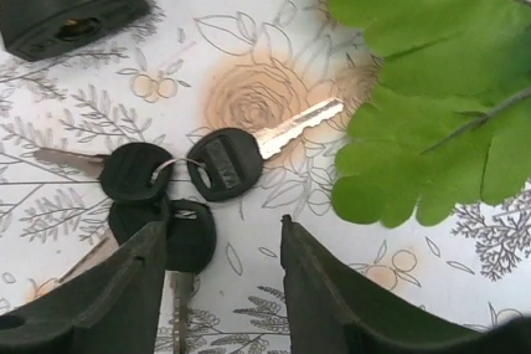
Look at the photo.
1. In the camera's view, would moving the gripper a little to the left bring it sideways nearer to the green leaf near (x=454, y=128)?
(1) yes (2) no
2
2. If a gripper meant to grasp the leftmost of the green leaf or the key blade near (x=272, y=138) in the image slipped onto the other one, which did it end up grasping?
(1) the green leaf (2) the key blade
1
